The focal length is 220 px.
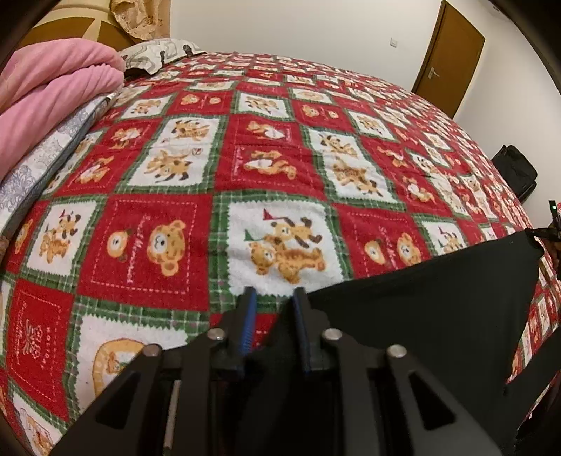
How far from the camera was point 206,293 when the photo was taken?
0.383 feet

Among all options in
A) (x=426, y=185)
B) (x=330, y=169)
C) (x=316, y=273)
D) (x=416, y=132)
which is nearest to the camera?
(x=316, y=273)

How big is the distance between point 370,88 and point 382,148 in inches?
22.74

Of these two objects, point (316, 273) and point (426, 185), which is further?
point (426, 185)

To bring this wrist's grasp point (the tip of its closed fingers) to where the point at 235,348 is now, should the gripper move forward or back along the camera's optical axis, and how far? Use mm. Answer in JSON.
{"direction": "back", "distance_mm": 58}

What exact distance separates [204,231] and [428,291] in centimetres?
17.7

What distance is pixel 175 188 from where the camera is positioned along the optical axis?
160 mm

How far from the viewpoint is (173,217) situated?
143mm

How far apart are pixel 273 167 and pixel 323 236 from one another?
8.4cm

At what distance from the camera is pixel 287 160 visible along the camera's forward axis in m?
0.205

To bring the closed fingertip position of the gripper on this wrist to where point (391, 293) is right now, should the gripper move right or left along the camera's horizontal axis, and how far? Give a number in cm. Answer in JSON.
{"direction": "right", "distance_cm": 8.2}

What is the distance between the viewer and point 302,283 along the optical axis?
5.10 inches

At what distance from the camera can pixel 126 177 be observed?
0.533 ft

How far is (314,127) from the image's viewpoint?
269 millimetres

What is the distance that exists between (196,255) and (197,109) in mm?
241

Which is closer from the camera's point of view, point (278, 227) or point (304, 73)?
point (278, 227)

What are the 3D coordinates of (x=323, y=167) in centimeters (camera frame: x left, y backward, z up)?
(-5.2, -21.0, 7.5)

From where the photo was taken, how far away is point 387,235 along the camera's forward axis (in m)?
0.169

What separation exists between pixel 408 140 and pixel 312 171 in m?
0.297

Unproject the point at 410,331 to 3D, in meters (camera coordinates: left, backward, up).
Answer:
(-0.092, -0.114, -0.062)

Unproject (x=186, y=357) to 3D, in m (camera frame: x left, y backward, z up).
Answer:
(0.030, -0.062, -0.041)

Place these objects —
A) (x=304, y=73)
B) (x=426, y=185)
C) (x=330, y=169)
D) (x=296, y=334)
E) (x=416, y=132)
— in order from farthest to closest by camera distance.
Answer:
(x=304, y=73) > (x=416, y=132) > (x=426, y=185) > (x=330, y=169) > (x=296, y=334)

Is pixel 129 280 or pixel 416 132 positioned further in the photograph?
pixel 416 132

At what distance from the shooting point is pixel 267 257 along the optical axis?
13.6cm

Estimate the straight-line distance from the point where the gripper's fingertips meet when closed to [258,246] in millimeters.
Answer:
34

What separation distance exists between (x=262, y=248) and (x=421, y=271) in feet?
0.438

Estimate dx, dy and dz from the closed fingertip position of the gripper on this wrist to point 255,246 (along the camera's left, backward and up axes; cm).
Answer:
(1.2, -0.9, 3.1)
